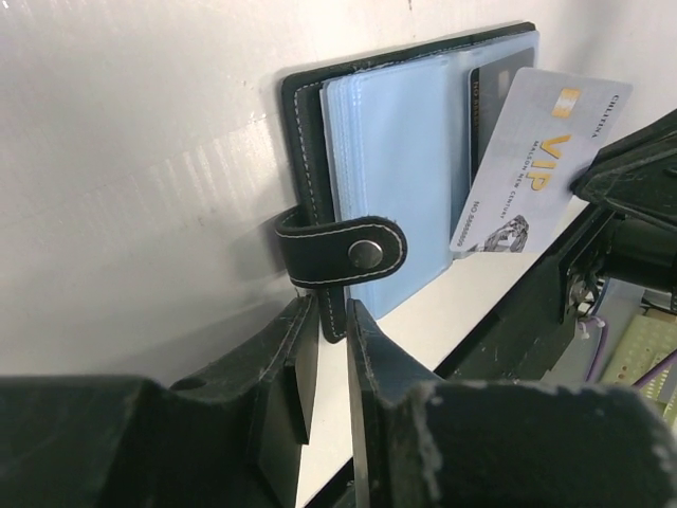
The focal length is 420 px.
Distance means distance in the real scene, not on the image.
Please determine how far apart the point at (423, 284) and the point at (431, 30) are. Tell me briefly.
10.7 cm or so.
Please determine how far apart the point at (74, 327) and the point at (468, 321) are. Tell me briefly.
21.3 cm or so.
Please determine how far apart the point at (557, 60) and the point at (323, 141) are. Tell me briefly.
18.8 cm or so.
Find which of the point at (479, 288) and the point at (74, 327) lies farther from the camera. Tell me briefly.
That would be the point at (479, 288).
